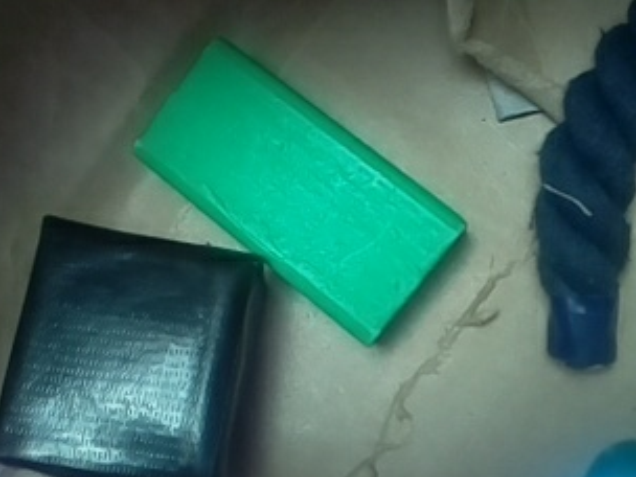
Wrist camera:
> How far is the green block at pixel (304, 187) to the black box at pixel (130, 360)?
4.5 centimetres
> The black box — depth?
12.2 centimetres
> From this photo, how wide is the green block?
2.9 centimetres
